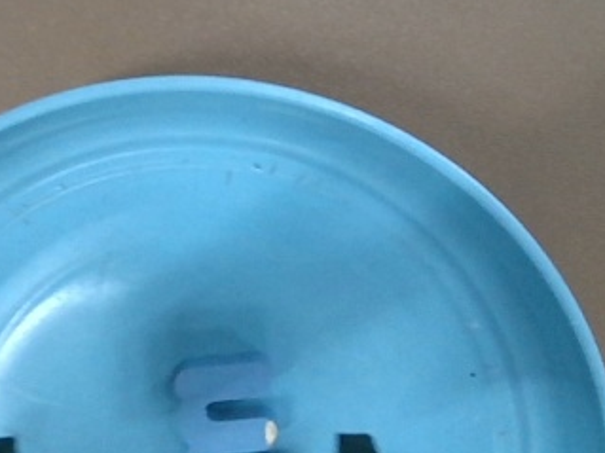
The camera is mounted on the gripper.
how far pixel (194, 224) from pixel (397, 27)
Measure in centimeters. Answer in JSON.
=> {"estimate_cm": 6.9}
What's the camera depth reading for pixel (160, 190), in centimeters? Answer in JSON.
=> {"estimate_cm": 17.4}
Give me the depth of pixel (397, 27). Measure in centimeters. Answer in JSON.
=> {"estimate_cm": 18.2}
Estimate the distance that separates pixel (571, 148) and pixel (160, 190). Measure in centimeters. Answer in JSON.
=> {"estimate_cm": 10.3}
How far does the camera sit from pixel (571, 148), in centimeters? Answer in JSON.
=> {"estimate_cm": 19.1}
